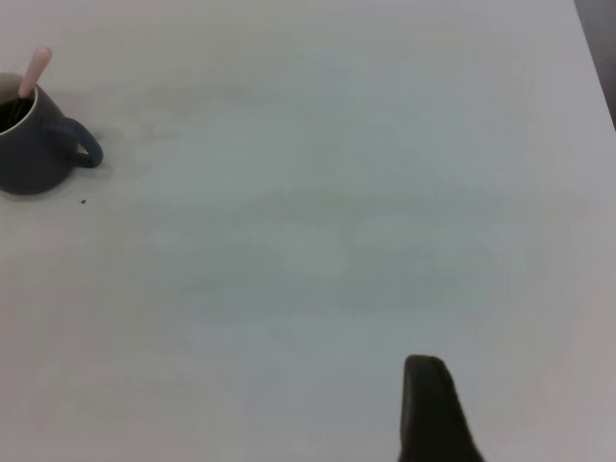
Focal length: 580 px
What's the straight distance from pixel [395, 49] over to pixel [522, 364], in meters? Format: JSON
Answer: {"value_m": 0.377}
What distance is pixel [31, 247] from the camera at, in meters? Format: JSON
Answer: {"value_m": 0.552}
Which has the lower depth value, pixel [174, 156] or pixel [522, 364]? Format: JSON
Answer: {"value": "pixel [522, 364]"}
